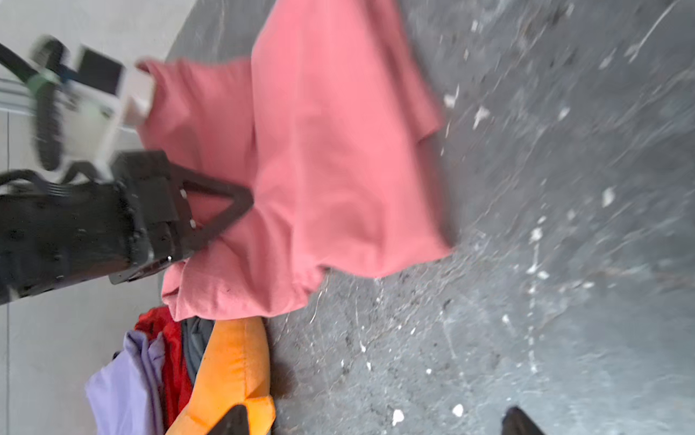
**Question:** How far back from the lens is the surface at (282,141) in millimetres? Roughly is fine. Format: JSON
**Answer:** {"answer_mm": 305}

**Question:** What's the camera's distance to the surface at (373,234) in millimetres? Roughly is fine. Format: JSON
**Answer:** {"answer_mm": 244}

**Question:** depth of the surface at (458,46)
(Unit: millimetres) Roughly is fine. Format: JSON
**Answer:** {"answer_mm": 220}

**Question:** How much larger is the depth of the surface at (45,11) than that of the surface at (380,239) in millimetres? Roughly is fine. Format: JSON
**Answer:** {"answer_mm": 292}

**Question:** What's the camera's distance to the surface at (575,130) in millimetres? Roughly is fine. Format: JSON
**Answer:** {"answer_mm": 172}

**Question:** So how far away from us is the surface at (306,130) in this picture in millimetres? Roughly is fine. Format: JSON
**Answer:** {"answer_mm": 270}

